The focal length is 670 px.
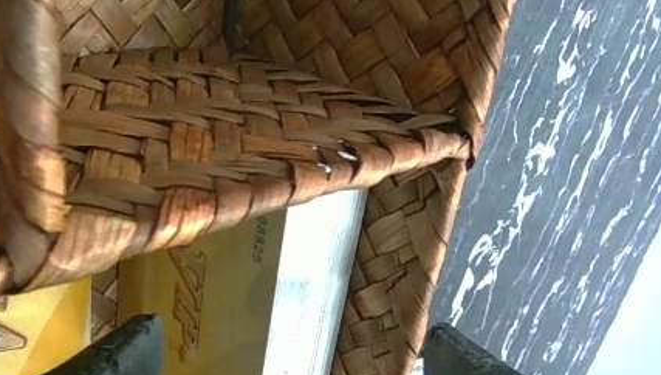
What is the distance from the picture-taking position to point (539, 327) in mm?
562

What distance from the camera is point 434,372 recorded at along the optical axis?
134mm

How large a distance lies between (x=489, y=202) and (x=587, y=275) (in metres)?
0.304

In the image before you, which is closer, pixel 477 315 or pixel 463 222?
pixel 463 222

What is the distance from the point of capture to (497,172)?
0.364m

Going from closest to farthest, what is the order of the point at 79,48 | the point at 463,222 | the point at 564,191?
the point at 79,48 < the point at 463,222 < the point at 564,191

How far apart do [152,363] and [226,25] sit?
0.298 ft

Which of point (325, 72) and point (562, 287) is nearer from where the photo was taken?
point (325, 72)

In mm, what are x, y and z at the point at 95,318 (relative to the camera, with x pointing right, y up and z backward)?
(-64, -35, -176)

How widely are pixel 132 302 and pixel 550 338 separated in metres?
0.503

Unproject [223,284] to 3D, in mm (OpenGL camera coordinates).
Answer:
(-27, -24, -166)

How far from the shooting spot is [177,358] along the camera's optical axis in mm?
183

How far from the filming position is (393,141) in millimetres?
139

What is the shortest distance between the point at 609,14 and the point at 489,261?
0.159 m

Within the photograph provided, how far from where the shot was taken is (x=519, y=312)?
496 mm

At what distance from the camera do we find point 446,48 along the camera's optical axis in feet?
0.506

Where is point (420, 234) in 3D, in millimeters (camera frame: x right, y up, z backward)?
(22, -12, -163)

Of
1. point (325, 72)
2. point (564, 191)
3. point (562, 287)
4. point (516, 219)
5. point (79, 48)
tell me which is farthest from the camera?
point (562, 287)

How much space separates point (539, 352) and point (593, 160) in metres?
0.193

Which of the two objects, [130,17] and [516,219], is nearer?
[130,17]

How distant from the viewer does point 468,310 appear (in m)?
0.409

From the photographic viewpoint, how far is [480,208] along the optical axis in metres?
0.364

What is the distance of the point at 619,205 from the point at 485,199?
1.005 feet
